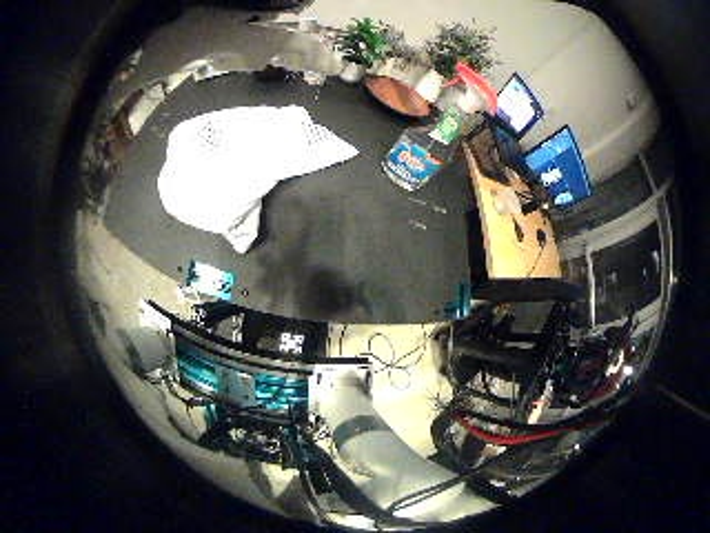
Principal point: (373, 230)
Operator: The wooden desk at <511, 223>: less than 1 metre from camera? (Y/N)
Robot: Y.
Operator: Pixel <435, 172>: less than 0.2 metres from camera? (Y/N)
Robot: N.
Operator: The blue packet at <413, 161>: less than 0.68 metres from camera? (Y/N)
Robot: Y.
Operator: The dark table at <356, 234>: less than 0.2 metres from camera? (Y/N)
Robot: N.
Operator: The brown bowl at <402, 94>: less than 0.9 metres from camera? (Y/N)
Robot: Y.
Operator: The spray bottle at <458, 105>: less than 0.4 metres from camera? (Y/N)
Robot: Y.
